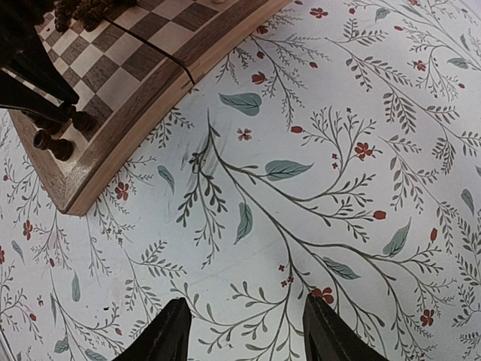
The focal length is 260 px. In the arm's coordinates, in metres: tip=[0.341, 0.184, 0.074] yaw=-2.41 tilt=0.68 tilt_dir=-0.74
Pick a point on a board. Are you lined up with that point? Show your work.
Board: pixel (131, 69)
Going straight down, the gripper lands at: (253, 282)
Gap right in the image ≈ -0.089 m
Gap up in the image ≈ 0.157 m
Image right, in the arm's axes = (cos(yaw), sin(yaw)) = (cos(-2.41), sin(-2.41)) = (-0.744, -0.668)
Image up, in the arm's axes = (-sin(yaw), cos(yaw)) = (0.668, -0.744)
Move = gap right × image right + gap up × image up = -0.089 × (-0.744, -0.668) + 0.157 × (0.668, -0.744) = (0.171, -0.057) m
New position = tip + move = (0.341, 0.184) + (0.171, -0.057) = (0.512, 0.127) m
Distance to move = √(0.171² + (-0.057)²) = 0.180 m
Lined up (within 0.02 m)? 0.180 ≥ 0.02, so no
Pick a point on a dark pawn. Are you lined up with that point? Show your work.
Dark pawn: pixel (62, 148)
Going straight down, the gripper lands at: (253, 282)
Gap right in the image ≈ -0.137 m
Gap up in the image ≈ 0.092 m
Image right, in the arm's axes = (cos(yaw), sin(yaw)) = (cos(-2.41), sin(-2.41)) = (-0.744, -0.668)
Image up, in the arm's axes = (-sin(yaw), cos(yaw)) = (0.668, -0.744)
Move = gap right × image right + gap up × image up = -0.137 × (-0.744, -0.668) + 0.092 × (0.668, -0.744) = (0.163, 0.023) m
New position = tip + move = (0.341, 0.184) + (0.163, 0.023) = (0.504, 0.207) m
Distance to move = √(0.163² + 0.023²) = 0.165 m
Lined up (within 0.02 m)? 0.165 ≥ 0.02, so no
